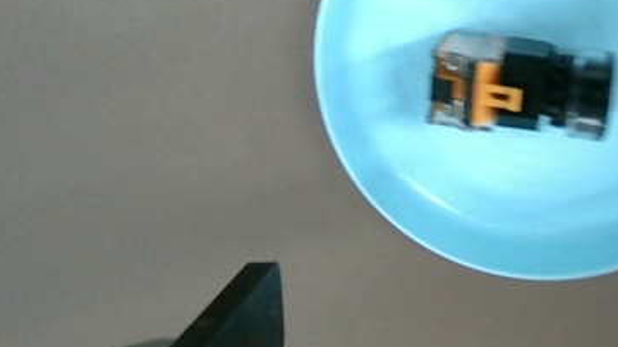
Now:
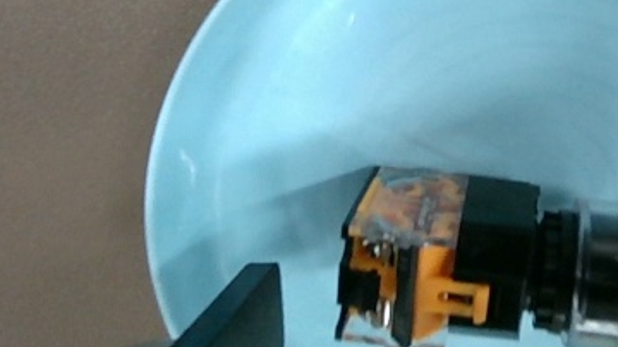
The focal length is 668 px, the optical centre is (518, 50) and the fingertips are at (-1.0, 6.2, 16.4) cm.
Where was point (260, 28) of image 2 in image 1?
out of view
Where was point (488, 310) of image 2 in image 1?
[520, 104]
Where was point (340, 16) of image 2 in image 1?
out of view
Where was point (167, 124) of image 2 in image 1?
out of view
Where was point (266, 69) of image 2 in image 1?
out of view
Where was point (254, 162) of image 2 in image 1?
[376, 25]
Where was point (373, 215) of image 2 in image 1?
[450, 49]
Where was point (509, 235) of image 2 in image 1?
[535, 59]
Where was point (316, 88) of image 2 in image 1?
out of view
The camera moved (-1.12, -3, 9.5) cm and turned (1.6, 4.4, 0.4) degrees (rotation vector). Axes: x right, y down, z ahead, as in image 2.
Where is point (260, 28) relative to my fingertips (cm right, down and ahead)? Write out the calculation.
In image 1: out of view, so can't triangulate
Depth: about 15.1 cm
Right of the camera = (x - centre x) * depth / focal length = (260 - 518) * 15.1 / 668 = -5.8 cm
Down from the camera = (y - centre y) * depth / focal length = (28 - 50) * 15.1 / 668 = -0.5 cm
From the fingertips = (right, down, depth) - fingertips = (-5.8, -0.5, 15.1) - (-1.0, 6.2, 16.4) = (-4.8, -6.7, -1.3) cm
Between the fingers? no
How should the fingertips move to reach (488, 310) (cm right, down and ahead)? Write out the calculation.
In image 1: (520, 104)
Lens distortion: small
Corrected for the turn = (520, 104) rotated by (-1.6, -4.4, -0.4) degrees = (469, 123)
Shift in y = 123 - 310 = -187 px
Pixels from centre = 123 - 50 = 73 px
Depth = (focal length * move down - pixels from centre * move ahead) / shift = (668 * (-3) - 73 * 9.5) / (-187) = (-2004 - 693.5) / (-187) = -2697.5 / (-187) = 14.4 cm
Right of the camera = (x - centre x) * depth / focal length = (488 - 518) * 14.4 / 668 = -0.6 cm
Down from the camera = (y - centre y) * depth / focal length = (310 - 50) * 14.4 / 668 = 5.6 cm
From the fingertips = (right, down, depth) - fingertips = (-0.6, 5.6, 14.4) - (-1.0, 6.2, 16.4) = (0.4, -0.6, -2.0) cm
Between the fingers? yes
